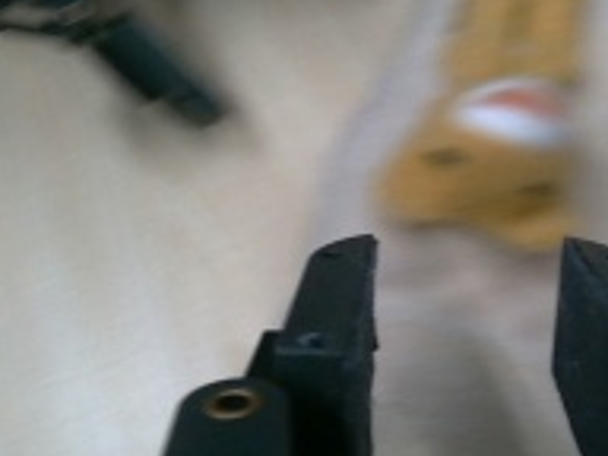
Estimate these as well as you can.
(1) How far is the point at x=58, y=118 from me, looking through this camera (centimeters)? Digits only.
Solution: 24.4
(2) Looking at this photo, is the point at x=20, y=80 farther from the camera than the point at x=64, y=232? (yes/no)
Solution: Yes.
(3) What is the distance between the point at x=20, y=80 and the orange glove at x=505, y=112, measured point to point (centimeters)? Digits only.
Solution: 18.6
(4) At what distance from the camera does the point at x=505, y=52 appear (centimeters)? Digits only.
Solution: 17.4
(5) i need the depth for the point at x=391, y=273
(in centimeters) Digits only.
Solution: 15.5
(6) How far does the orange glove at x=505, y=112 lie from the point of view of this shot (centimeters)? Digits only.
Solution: 13.5
